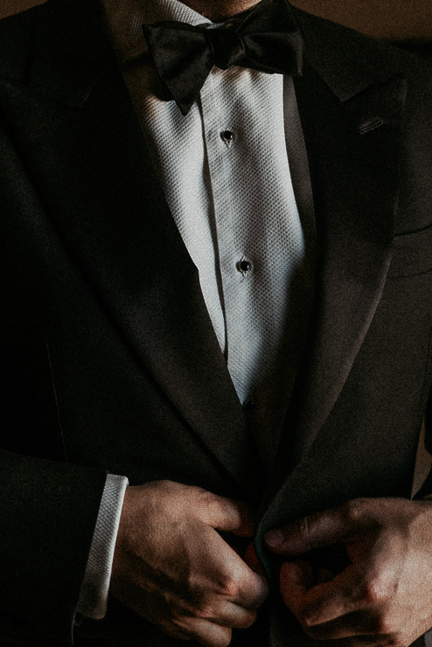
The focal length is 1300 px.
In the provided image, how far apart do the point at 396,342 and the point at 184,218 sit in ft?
0.67

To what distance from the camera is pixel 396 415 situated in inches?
43.2

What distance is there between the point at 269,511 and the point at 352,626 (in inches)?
4.0

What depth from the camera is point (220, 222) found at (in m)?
1.07

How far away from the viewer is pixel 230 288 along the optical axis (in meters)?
1.06

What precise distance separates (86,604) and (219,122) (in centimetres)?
41

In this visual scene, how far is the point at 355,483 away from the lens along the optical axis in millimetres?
1072

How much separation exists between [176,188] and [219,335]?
13 centimetres

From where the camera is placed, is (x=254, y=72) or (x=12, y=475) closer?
(x=12, y=475)

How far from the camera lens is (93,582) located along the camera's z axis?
95 cm

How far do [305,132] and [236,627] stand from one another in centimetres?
43

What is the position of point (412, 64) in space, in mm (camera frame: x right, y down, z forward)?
(184, -243, 1210)

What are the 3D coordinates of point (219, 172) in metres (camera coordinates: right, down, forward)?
(0.00, -0.13, 1.08)

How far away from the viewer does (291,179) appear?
111 centimetres

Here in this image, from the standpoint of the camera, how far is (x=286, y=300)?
1.07m

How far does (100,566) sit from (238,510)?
112 mm

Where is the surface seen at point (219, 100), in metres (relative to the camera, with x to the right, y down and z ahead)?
(0.00, -0.19, 1.10)

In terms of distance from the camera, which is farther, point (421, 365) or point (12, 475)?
point (421, 365)

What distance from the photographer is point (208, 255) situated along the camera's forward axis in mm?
1068

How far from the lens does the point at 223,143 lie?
109cm
